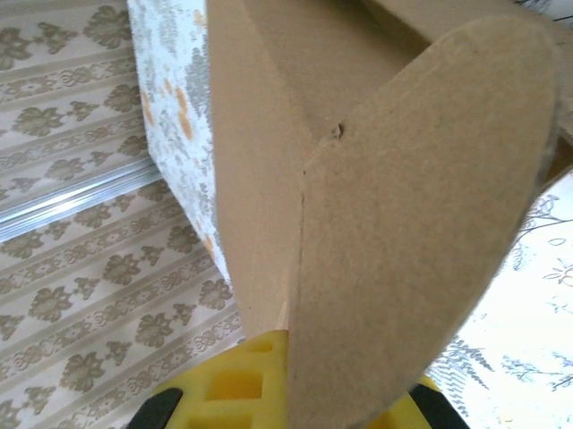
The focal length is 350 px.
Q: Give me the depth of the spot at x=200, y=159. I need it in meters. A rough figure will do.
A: 0.48 meters from the camera.
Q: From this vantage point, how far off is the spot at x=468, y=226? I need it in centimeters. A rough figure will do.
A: About 5 centimeters from the camera.
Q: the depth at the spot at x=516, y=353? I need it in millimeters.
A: That's 186 millimeters.
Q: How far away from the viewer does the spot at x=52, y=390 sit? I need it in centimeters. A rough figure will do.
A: Estimated at 60 centimeters.
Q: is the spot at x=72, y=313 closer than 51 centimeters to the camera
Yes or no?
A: No
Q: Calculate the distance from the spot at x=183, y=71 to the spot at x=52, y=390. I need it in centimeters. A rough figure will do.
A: Roughly 59 centimeters.
